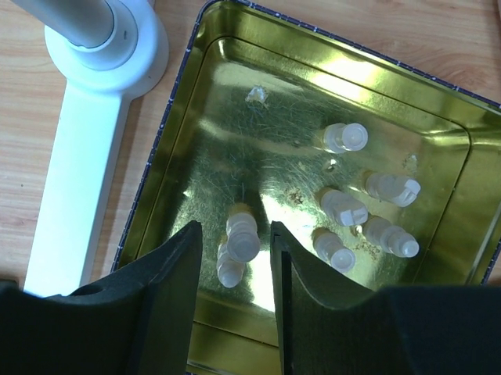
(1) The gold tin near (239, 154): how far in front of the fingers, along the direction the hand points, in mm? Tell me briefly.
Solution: 61 mm or so.
